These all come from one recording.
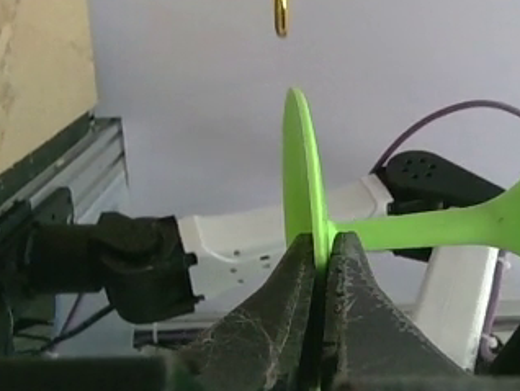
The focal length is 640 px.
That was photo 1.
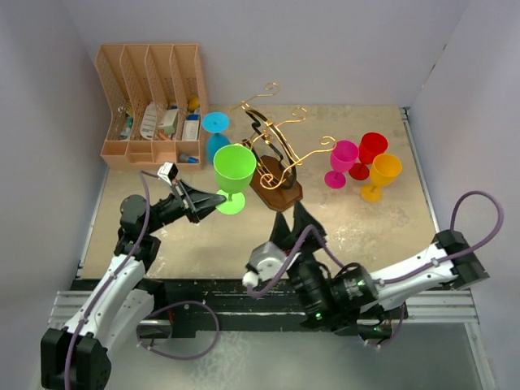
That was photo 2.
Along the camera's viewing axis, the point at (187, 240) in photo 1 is 58.0 centimetres out.
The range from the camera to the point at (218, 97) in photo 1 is 83.9 centimetres.
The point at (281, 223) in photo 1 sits 60.0 centimetres from the camera.
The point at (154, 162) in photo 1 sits 88.6 centimetres from the camera.
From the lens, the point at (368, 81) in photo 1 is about 80.7 centimetres away.
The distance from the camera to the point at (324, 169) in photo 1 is 86.3 centimetres.
